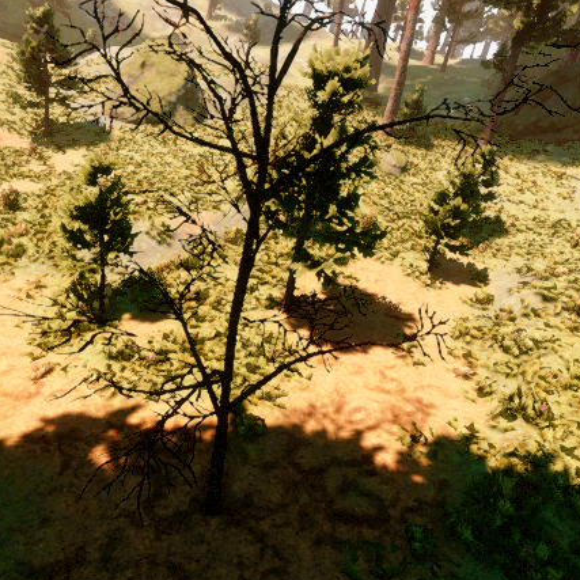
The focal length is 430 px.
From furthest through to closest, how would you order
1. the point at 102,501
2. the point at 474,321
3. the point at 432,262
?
1. the point at 432,262
2. the point at 474,321
3. the point at 102,501

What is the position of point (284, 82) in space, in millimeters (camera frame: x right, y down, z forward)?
(-448, -17782, 35738)

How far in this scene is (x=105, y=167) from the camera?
30.5 ft

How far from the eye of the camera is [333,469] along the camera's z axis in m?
6.90

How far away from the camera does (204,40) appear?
50847 mm

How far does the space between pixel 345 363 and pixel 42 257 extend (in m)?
8.86

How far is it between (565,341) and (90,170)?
11237mm

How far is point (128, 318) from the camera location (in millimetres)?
10286

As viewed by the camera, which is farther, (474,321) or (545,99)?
(545,99)

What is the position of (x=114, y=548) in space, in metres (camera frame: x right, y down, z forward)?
(-2.10, 3.07, 5.48)

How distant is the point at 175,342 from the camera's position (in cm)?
942

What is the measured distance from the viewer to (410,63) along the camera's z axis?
4814 cm

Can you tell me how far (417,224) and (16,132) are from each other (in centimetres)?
2065

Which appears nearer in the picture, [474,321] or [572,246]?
[474,321]

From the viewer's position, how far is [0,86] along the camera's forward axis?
85.0ft

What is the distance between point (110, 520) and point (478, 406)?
6523mm

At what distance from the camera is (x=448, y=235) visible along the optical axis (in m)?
14.0

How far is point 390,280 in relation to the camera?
13.3 meters

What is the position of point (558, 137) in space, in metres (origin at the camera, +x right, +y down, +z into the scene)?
(17.03, -9.70, 26.74)

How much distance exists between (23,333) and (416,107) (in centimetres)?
2494

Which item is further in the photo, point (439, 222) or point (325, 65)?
point (439, 222)

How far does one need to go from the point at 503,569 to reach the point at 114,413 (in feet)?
19.6

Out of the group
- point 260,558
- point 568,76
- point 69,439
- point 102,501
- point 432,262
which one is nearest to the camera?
point 260,558
